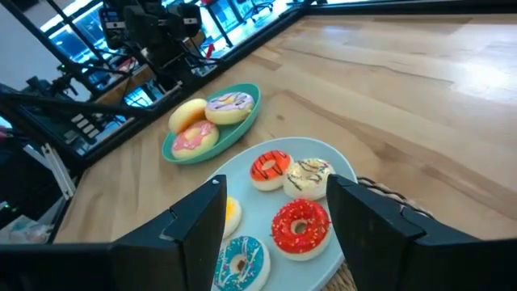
<question>Check whether the width of the lilac donut located at (229, 108) is under 5 cm.</question>
<answer>Nope</answer>
